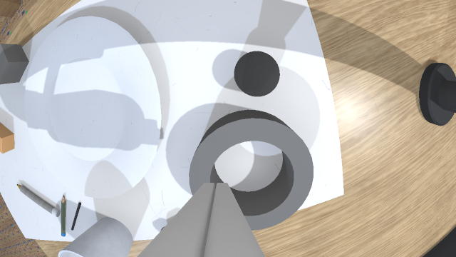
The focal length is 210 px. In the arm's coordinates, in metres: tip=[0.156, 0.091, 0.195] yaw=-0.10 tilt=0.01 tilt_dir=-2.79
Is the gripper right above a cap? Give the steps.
Cap: pixel (256, 73)
Going straight down, the gripper lands at: (222, 145)
Offset right in the picture ~ 0.032 m
Offset up in the picture ~ 0.074 m
Picture right, in the arm's axes = (cos(yaw), sin(yaw)) = (cos(-0.10), sin(-0.10)) = (0.995, -0.100)
Picture up, in the arm's axes = (-sin(yaw), cos(yaw)) = (0.100, 0.995)
Move = offset right * picture right + offset up * picture up = 0.032 * (0.995, -0.100) + 0.074 * (0.100, 0.995) = (0.039, 0.070) m
Goal = tip + move = (0.156, 0.091) + (0.039, 0.070) = (0.195, 0.161) m
Length of the move = sqrt(0.039**2 + 0.070**2) = 0.080 m
Lined up (within 0.02 m)? 0.080 >= 0.02, so no
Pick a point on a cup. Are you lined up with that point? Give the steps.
Cup: pixel (101, 240)
Going straight down, the gripper lands at: (222, 145)
Offset right in the picture ~ -0.150 m
Offset up in the picture ~ -0.109 m
Picture right, in the arm's axes = (cos(yaw), sin(yaw)) = (cos(-0.10), sin(-0.10)) = (0.995, -0.100)
Picture up, in the arm's axes = (-sin(yaw), cos(yaw)) = (0.100, 0.995)
Move = offset right * picture right + offset up * picture up = -0.150 * (0.995, -0.100) + (-0.109) * (0.100, 0.995) = (-0.160, -0.093) m
Goal = tip + move = (0.156, 0.091) + (-0.160, -0.093) = (-0.004, -0.002) m
Length of the move = sqrt((-0.160)**2 + (-0.093)**2) = 0.185 m
Lined up (within 0.02 m)? 0.185 >= 0.02, so no
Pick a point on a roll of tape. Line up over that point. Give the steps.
Roll of tape: pixel (280, 190)
Going straight down, the gripper lands at: (222, 145)
Offset right in the picture ~ 0.058 m
Offset up in the picture ~ -0.041 m
Picture right, in the arm's axes = (cos(yaw), sin(yaw)) = (cos(-0.10), sin(-0.10)) = (0.995, -0.100)
Picture up, in the arm's axes = (-sin(yaw), cos(yaw)) = (0.100, 0.995)
Move = offset right * picture right + offset up * picture up = 0.058 * (0.995, -0.100) + (-0.041) * (0.100, 0.995) = (0.054, -0.047) m
Goal = tip + move = (0.156, 0.091) + (0.054, -0.047) = (0.210, 0.044) m
Length of the move = sqrt(0.054**2 + (-0.047)**2) = 0.072 m
Lined up before the move (within 0.02 m)? 0.072 >= 0.02, so no
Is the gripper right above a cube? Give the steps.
Cube: pixel (12, 63)
Going straight down, the gripper lands at: (222, 145)
Offset right in the picture ~ -0.288 m
Offset up in the picture ~ 0.121 m
Picture right, in the arm's axes = (cos(yaw), sin(yaw)) = (cos(-0.10), sin(-0.10)) = (0.995, -0.100)
Picture up, in the arm's axes = (-sin(yaw), cos(yaw)) = (0.100, 0.995)
Move = offset right * picture right + offset up * picture up = -0.288 * (0.995, -0.100) + 0.121 * (0.100, 0.995) = (-0.274, 0.149) m
Goal = tip + move = (0.156, 0.091) + (-0.274, 0.149) = (-0.118, 0.240) m
Length of the move = sqrt((-0.274)**2 + 0.149**2) = 0.312 m
Lined up (within 0.02 m)? 0.312 >= 0.02, so no
